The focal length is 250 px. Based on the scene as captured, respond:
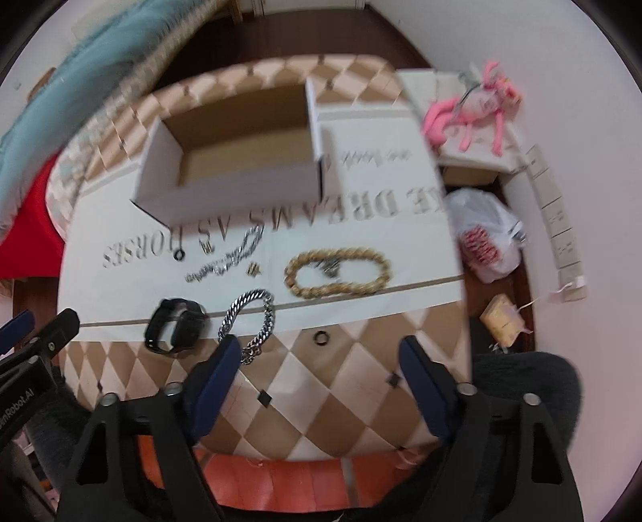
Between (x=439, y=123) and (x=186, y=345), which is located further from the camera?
(x=439, y=123)

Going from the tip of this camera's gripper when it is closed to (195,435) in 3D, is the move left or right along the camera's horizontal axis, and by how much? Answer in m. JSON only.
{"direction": "left", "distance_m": 0.041}

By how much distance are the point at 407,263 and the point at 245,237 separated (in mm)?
159

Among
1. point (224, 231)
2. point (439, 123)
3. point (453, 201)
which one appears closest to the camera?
point (224, 231)

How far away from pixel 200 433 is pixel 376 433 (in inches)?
7.33

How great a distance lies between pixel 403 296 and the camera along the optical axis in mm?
220

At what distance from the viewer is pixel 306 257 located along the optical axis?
22.7 cm

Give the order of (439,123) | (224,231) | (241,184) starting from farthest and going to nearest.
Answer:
(439,123) > (224,231) > (241,184)

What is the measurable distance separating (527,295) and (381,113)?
712 mm

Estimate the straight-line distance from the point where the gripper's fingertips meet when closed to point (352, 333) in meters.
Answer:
0.092

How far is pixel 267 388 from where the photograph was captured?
20.5cm

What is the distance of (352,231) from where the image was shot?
0.770 feet

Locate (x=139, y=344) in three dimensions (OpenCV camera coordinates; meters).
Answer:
(-0.200, 0.080, 0.214)

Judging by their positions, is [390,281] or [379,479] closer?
[390,281]

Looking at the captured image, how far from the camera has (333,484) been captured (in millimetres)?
534

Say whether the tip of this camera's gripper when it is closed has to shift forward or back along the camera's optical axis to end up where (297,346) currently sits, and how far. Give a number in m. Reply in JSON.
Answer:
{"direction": "forward", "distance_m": 0.084}

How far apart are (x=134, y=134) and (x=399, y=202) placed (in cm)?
43.5

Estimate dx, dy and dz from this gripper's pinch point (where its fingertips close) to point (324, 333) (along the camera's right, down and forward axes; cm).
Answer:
(0.3, 1.7, 8.4)

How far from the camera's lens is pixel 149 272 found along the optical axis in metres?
0.232

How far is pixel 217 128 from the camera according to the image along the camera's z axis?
0.243 m

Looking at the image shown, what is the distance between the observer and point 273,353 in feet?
0.695

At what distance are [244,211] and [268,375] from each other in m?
0.161

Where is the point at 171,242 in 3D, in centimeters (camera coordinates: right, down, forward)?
(-16.4, -3.4, 23.8)

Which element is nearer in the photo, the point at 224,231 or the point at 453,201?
the point at 224,231

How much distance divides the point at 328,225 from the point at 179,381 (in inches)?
8.64

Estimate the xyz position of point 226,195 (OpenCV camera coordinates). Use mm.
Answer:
(-83, -69, 204)

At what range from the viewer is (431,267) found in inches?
8.88
